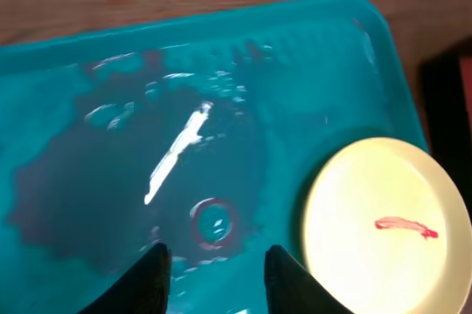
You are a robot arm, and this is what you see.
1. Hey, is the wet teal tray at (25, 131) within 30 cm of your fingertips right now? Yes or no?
yes
